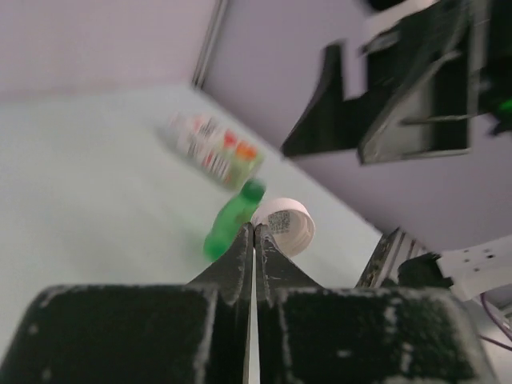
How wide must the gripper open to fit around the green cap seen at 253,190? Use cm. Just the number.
2.8
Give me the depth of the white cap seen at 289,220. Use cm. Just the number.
15.0
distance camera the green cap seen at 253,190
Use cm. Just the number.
41.8
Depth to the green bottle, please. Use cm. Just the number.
43.4
